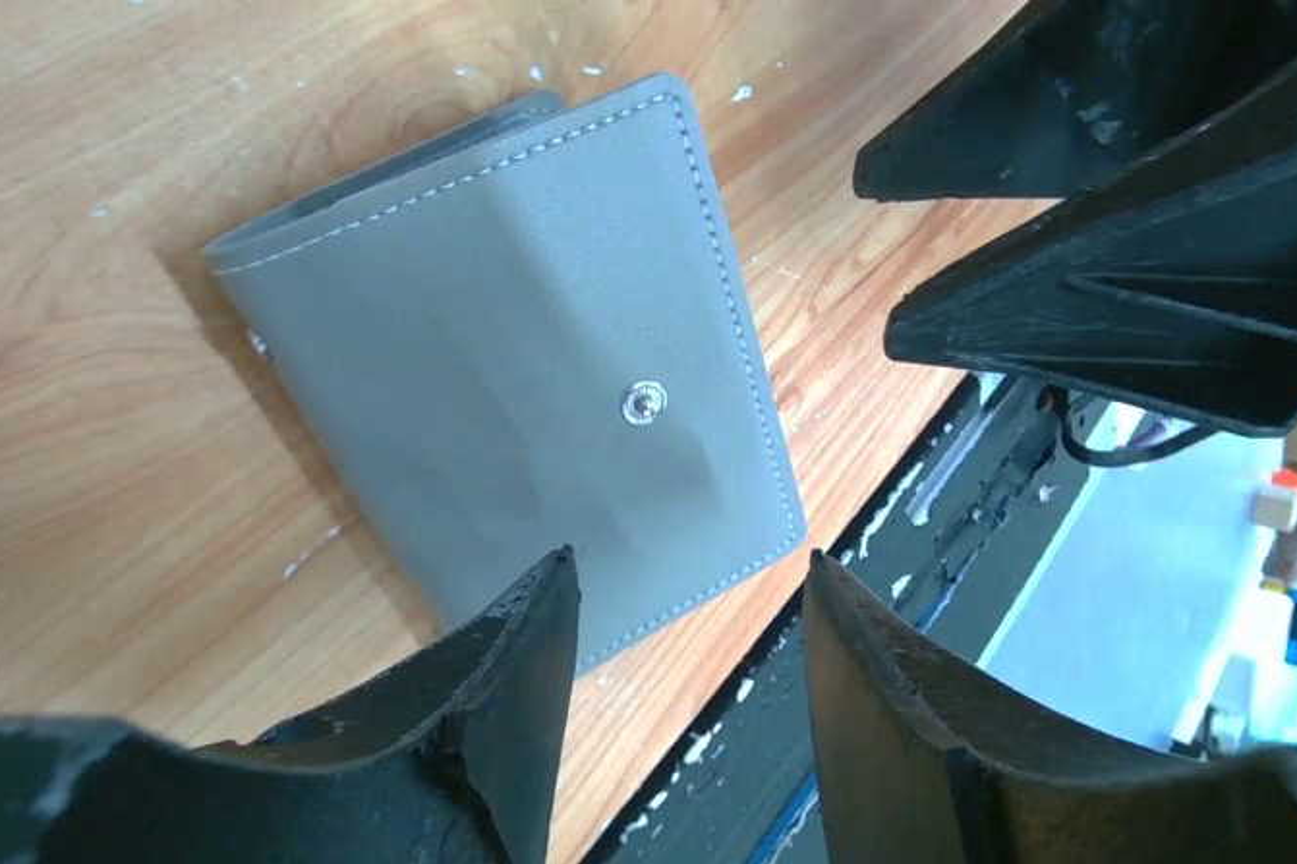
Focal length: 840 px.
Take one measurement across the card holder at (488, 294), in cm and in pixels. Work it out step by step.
True span ≈ 7.8 cm
Edge pixels: (345, 480), (742, 290)
Span in pixels = √((742 − 345)² + (480 − 290)²) = 440 px
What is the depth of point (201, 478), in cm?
13.7
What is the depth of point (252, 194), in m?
0.133
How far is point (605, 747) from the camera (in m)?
0.218
